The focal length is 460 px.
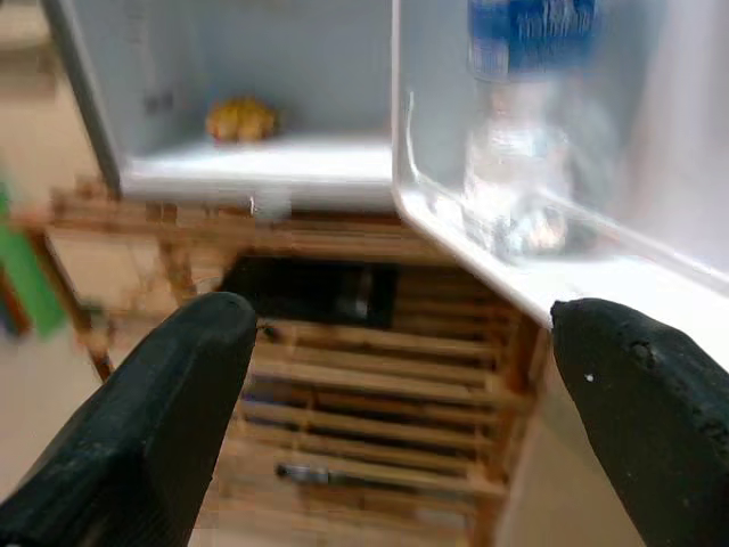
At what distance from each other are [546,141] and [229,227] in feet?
1.22

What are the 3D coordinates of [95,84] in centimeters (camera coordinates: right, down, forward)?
(-27.8, -19.0, 47.5)

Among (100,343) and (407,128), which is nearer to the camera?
(407,128)

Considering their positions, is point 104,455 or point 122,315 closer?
point 104,455

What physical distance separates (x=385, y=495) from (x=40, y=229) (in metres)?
0.71

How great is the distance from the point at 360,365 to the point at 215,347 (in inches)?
21.51

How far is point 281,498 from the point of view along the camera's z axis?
89.2 centimetres

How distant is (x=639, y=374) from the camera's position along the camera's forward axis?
0.07 meters

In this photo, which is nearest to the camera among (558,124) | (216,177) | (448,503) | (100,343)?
(558,124)

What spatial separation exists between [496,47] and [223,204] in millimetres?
403

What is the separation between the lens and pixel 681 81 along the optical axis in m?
0.22

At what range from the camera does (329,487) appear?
892 millimetres

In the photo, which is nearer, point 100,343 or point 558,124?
point 558,124

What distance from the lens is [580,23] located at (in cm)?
20.5

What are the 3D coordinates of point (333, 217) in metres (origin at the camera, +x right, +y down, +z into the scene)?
(-0.035, -0.059, 0.530)

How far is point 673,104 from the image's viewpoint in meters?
0.23

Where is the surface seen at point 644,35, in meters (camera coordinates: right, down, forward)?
(0.138, -0.114, 0.224)

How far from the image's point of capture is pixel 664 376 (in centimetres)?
6.7

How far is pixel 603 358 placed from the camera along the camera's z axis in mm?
81

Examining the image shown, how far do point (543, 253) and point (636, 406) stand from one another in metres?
0.21

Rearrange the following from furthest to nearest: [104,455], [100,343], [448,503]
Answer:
[448,503], [100,343], [104,455]

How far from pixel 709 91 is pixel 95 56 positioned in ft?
1.74

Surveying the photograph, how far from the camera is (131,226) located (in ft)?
1.73
